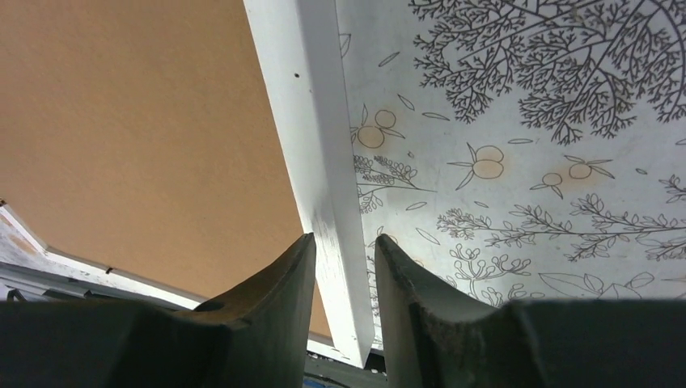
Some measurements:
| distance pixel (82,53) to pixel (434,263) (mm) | 187 |
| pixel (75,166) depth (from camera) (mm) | 211 |
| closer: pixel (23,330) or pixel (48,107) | pixel (23,330) |
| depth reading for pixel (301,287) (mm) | 93 |
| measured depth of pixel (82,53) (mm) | 149 |
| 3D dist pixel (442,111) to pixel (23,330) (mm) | 123 |
